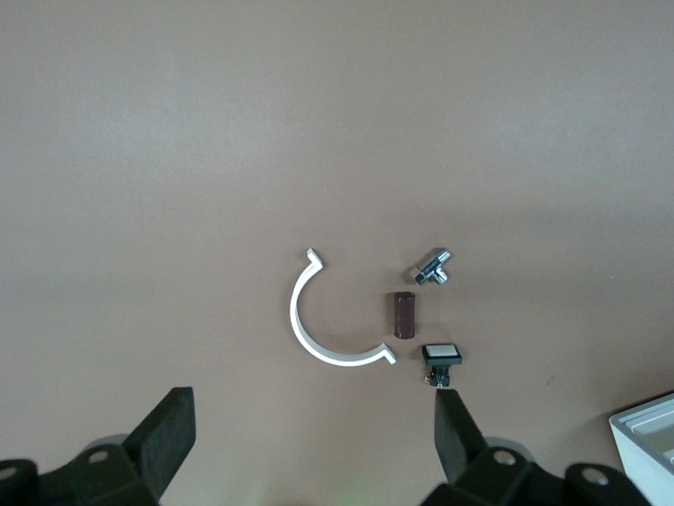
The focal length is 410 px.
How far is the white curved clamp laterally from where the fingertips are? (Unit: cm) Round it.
7 centimetres right
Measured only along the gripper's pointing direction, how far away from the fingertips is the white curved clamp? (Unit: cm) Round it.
41 centimetres
